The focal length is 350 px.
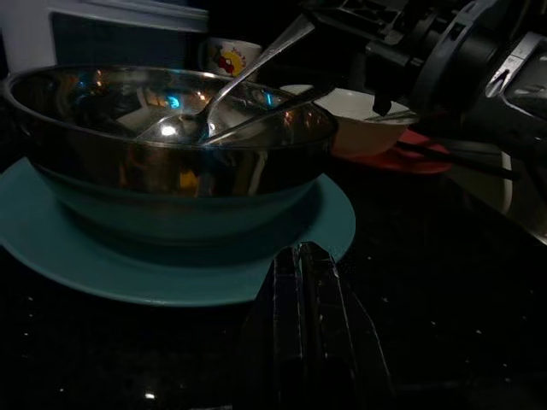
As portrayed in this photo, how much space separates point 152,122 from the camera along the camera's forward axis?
24.0 centimetres

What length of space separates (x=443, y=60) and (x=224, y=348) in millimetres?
180

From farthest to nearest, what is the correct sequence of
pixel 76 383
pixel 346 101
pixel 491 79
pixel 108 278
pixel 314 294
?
pixel 346 101
pixel 491 79
pixel 108 278
pixel 76 383
pixel 314 294

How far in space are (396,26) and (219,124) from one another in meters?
0.125

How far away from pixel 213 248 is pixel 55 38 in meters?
0.300

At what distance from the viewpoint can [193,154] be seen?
0.135 meters

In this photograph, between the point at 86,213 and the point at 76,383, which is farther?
the point at 86,213

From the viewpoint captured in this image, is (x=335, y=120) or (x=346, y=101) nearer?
(x=335, y=120)

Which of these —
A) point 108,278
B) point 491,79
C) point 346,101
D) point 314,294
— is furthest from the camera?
point 346,101

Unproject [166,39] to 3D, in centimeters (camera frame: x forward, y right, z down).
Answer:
(39.3, -12.1, -18.4)

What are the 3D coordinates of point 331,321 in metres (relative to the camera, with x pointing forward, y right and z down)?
(0.071, 0.012, 0.024)

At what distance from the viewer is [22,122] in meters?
0.142

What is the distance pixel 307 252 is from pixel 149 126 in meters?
0.185

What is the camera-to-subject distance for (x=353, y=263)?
207mm

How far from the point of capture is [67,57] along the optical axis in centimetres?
35.2

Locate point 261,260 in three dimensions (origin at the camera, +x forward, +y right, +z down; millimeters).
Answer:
(184, -7, 31)

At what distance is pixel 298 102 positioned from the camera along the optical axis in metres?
0.214

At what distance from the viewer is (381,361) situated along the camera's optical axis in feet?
0.216

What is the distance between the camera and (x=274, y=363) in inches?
2.55

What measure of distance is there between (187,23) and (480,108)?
1.066ft

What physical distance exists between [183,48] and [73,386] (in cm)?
39.9

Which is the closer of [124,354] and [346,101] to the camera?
[124,354]

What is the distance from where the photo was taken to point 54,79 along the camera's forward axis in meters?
0.195
